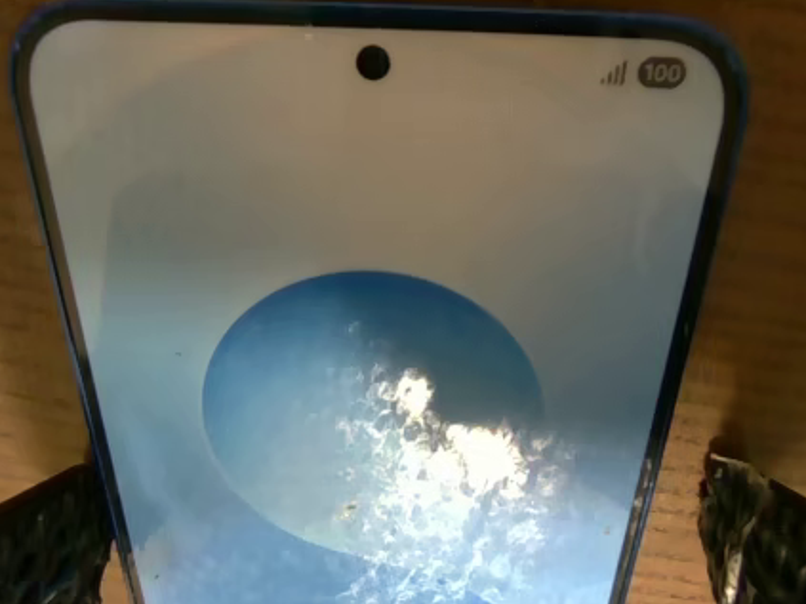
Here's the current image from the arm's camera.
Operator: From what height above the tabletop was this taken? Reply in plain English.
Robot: The camera is at 73 millimeters.
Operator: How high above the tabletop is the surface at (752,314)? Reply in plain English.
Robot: It's 0 millimeters up.
